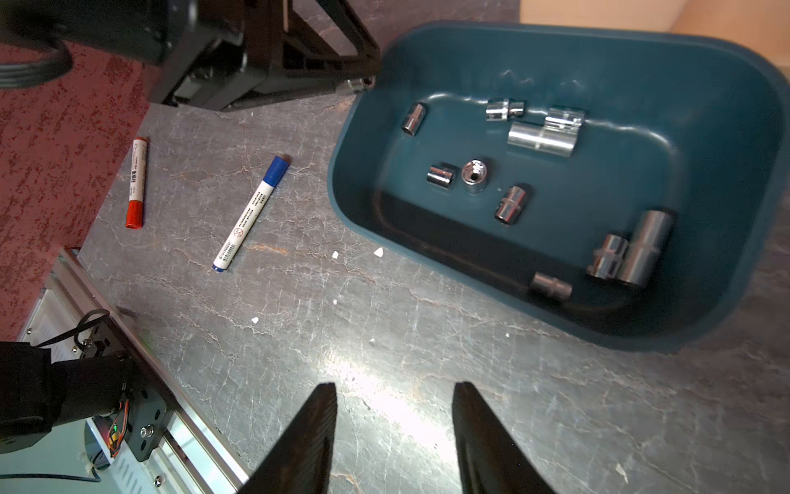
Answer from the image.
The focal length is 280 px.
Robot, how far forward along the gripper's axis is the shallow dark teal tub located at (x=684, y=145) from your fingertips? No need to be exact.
around 13 cm
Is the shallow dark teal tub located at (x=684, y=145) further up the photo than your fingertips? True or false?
true
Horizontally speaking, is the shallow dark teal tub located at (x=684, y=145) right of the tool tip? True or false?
true
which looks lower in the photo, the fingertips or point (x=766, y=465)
point (x=766, y=465)
